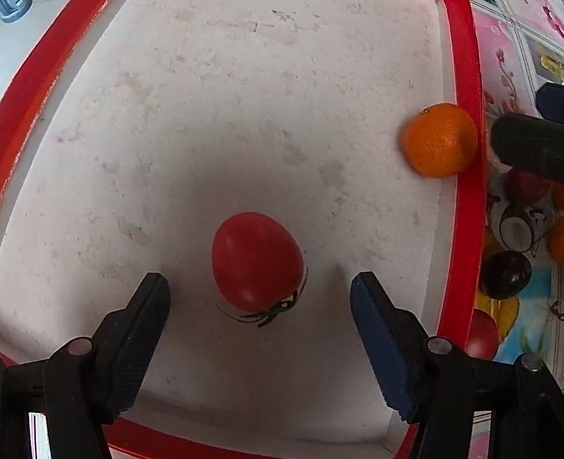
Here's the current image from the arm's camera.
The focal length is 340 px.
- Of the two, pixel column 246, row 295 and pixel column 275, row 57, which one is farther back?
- Pixel column 275, row 57
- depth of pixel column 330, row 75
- About 15.8cm
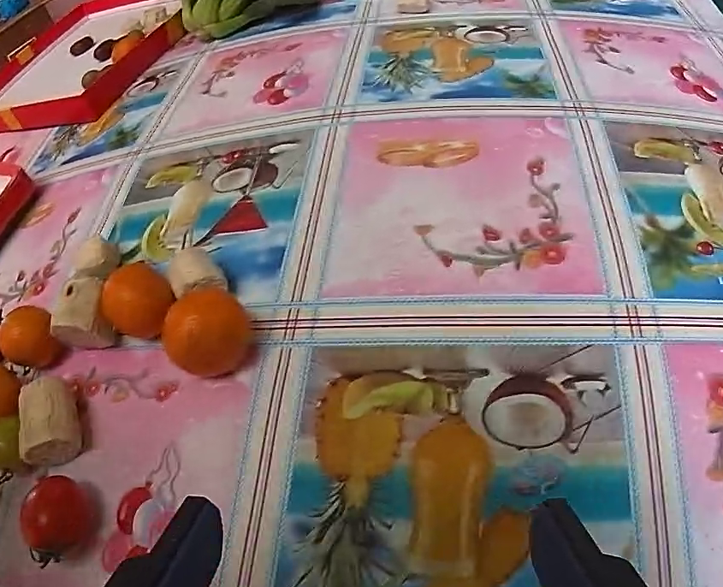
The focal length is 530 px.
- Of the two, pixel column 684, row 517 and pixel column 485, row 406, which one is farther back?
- Pixel column 485, row 406
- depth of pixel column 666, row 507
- About 14.9cm
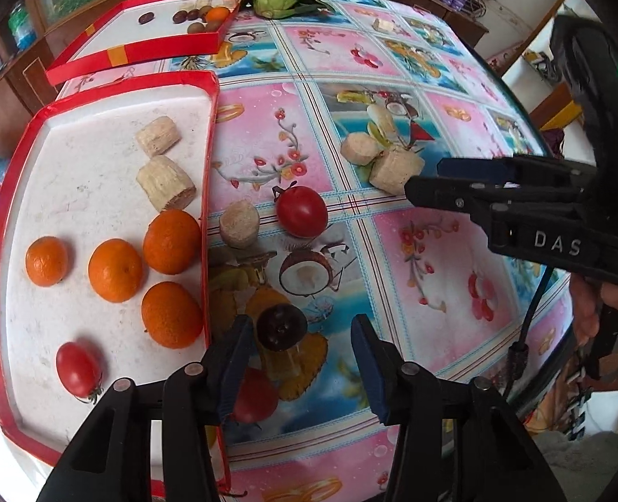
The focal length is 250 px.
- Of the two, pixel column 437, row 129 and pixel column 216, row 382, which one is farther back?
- Pixel column 437, row 129
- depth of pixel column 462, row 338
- About 16.7cm
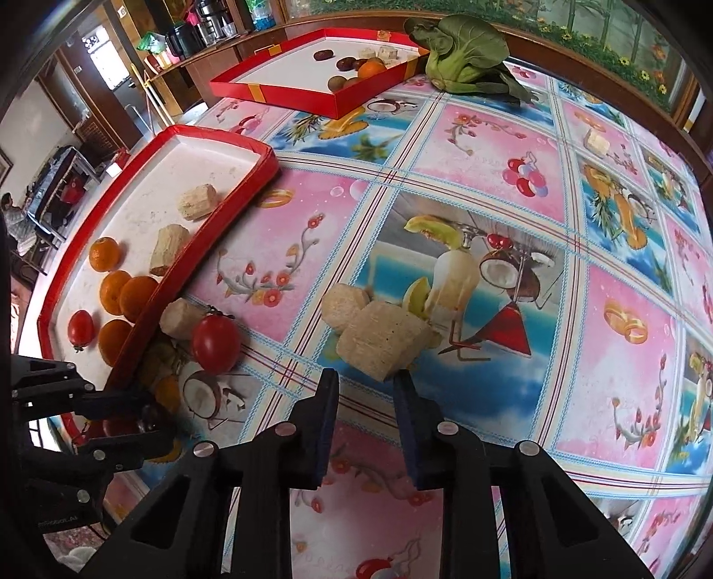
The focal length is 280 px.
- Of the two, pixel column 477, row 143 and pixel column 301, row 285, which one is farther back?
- Pixel column 477, row 143
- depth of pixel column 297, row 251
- About 17.1cm
